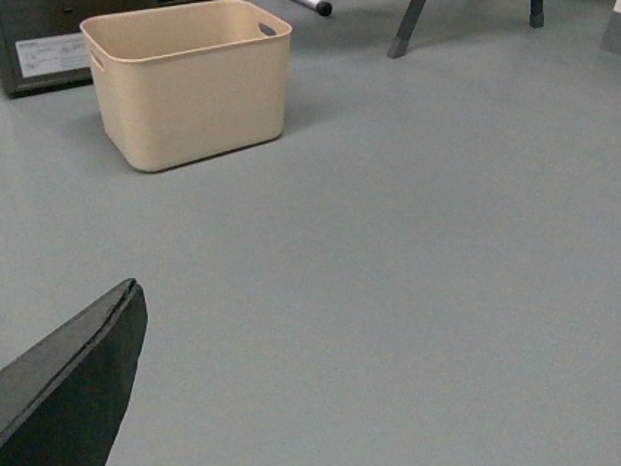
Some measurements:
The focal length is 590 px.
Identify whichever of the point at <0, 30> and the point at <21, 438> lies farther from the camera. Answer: point at <0, 30>
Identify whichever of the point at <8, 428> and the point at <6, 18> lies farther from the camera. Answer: point at <6, 18>
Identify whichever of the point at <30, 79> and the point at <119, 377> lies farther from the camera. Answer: point at <30, 79>
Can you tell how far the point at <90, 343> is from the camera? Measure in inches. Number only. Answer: 3.3
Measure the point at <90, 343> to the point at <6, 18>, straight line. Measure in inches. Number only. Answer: 55.2
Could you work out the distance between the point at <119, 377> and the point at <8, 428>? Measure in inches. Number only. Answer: 1.0
